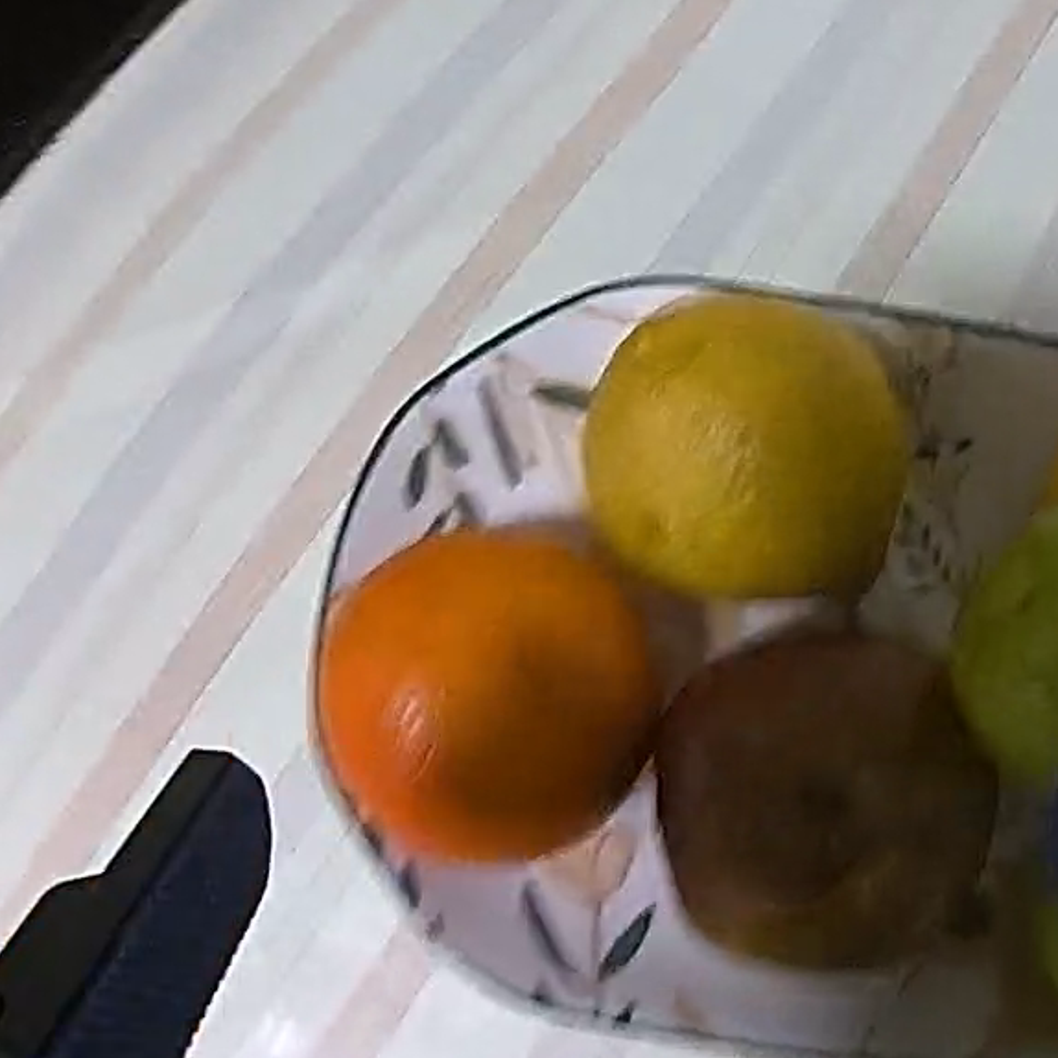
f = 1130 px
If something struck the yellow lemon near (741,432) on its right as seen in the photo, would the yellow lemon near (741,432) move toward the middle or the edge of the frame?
the middle
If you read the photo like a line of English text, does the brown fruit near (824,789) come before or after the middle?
after
